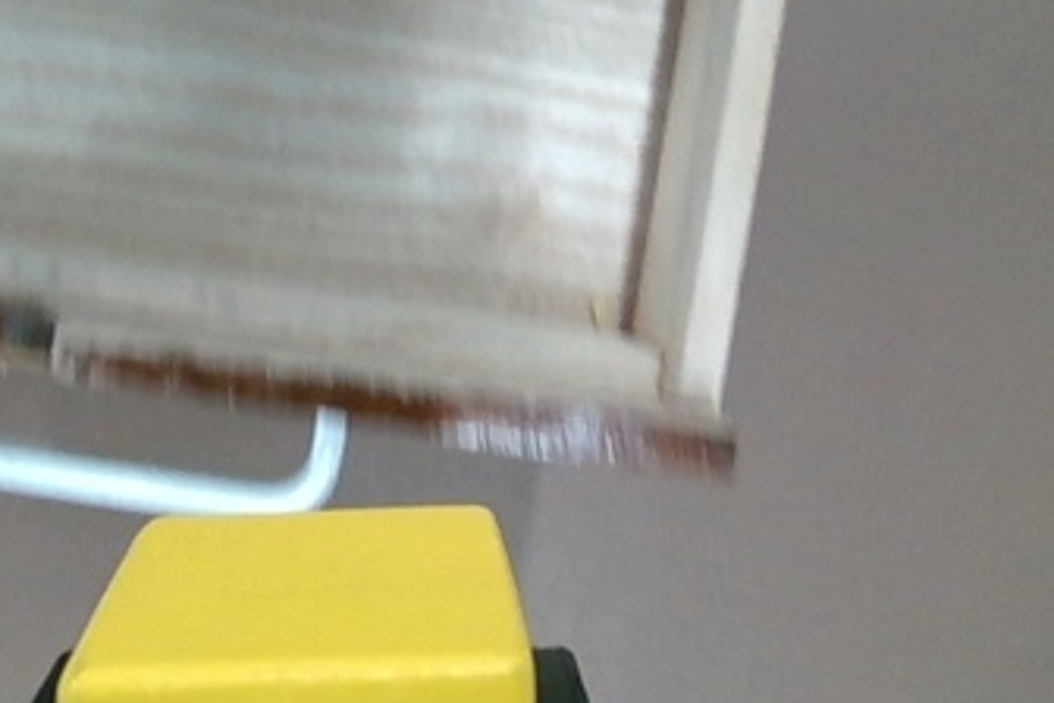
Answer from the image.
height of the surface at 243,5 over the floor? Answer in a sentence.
It's 4.9 in up.

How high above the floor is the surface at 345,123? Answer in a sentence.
It's 4.9 in up.

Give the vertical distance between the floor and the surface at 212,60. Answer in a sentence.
Its height is 4.9 in.

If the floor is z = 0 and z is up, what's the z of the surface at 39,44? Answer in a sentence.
It's 4.9 in up.

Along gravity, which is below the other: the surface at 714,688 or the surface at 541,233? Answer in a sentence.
The surface at 714,688 is lower.

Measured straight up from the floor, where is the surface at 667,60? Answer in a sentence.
Its height is 4.9 in.

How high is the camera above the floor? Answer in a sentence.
The camera is at 16.8 in.

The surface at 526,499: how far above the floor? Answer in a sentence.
It's 0.0 in up.

